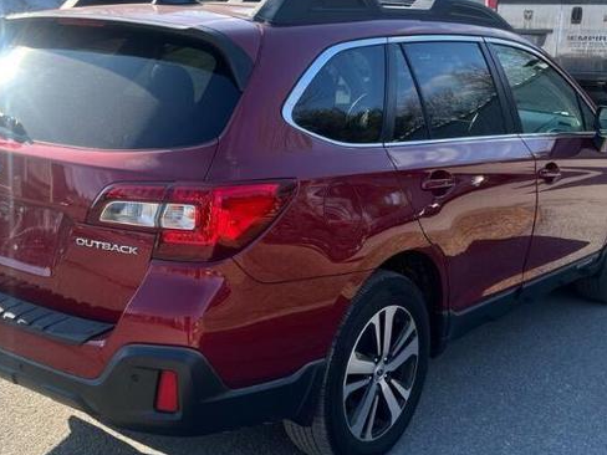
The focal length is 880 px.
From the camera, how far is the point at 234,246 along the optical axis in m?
2.78

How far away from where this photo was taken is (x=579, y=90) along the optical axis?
5028 millimetres

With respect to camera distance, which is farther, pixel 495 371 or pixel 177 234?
pixel 495 371

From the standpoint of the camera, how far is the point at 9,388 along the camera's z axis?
3.99 meters

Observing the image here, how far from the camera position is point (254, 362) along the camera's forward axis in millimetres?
2885

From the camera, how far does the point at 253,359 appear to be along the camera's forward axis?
2877 millimetres

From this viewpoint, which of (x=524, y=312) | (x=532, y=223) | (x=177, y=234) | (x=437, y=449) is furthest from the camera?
(x=524, y=312)

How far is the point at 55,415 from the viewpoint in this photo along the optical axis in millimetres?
3784

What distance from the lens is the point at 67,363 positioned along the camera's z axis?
286 cm

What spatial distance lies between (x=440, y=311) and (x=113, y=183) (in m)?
1.65

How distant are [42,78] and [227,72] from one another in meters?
0.78

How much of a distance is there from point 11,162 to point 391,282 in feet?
4.85

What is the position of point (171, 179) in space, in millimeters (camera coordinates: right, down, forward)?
(-419, -151, 2755)

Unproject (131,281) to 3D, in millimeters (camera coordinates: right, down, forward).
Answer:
(-557, 175, 2803)

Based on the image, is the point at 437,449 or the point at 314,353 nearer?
the point at 314,353

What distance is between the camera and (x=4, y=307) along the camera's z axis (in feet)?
10.1

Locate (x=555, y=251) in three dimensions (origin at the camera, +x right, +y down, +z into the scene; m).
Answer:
(1.30, 0.13, 4.63)

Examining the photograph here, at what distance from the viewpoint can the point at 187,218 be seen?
2736mm

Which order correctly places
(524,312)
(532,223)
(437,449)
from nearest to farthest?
(437,449) → (532,223) → (524,312)

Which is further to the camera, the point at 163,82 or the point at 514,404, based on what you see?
the point at 514,404

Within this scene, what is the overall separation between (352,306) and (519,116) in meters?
1.66

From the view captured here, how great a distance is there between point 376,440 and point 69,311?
1340mm
